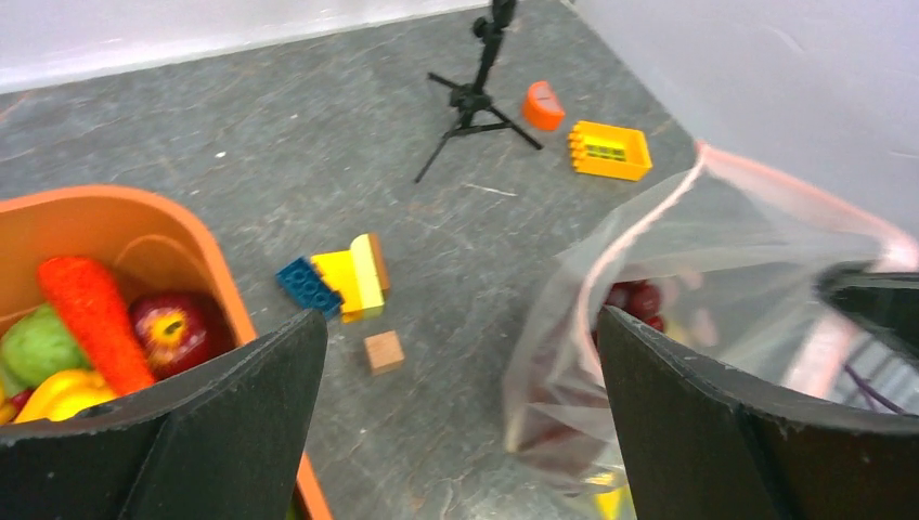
Operator: If a crop mistakenly cut the carrot at 78,286 out of the photo, which half was removed, left or right?
Robot: left
Operator: Using top-left origin pixel coordinates, which of the yellow pepper at 75,389 or the carrot at 78,286 has the minimum vertical coordinate?
Robot: the carrot
